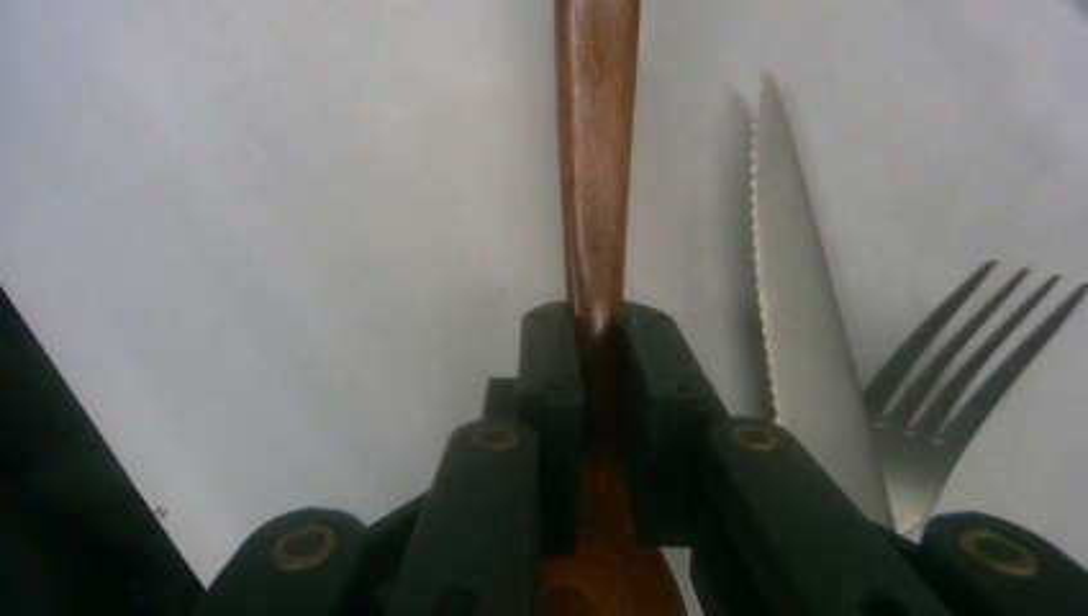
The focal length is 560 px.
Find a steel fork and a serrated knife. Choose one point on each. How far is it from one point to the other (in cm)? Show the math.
Steel fork: pixel (922, 432), depth ≈ 11.9 cm
Serrated knife: pixel (809, 365), depth ≈ 12.3 cm
Difference across the image ≈ 2.6 cm
Depth difference = 12.3 − 11.9 = 0.4 cm
Total distance = √(difference across the image² + depth difference²) = √(2.6² + 0.4²) = 2.6 cm
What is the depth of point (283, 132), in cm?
13.7
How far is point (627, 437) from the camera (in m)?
0.083
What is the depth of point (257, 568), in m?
0.052
